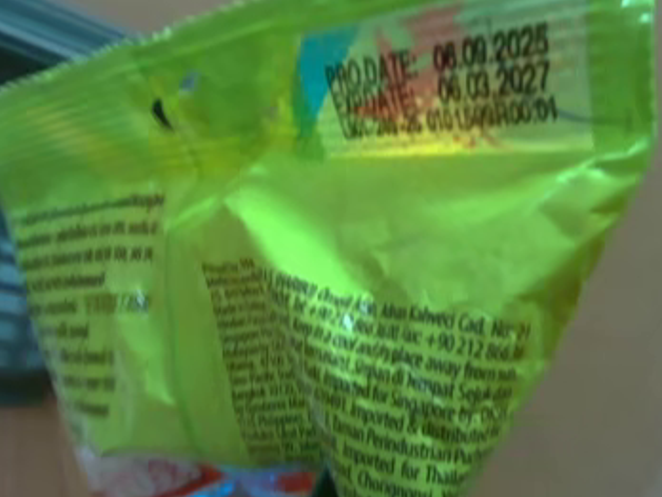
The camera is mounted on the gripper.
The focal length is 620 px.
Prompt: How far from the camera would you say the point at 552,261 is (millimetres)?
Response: The point at 552,261 sits about 69 millimetres away.

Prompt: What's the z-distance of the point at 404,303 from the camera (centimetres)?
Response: 7.3 centimetres or so.

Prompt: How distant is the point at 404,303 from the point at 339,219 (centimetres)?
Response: ~1.6 centimetres

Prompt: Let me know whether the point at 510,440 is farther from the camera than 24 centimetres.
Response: Yes.

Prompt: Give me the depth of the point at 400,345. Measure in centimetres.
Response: The depth is 7.2 centimetres.

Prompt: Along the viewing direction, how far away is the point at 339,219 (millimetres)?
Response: I'd estimate 82 millimetres.

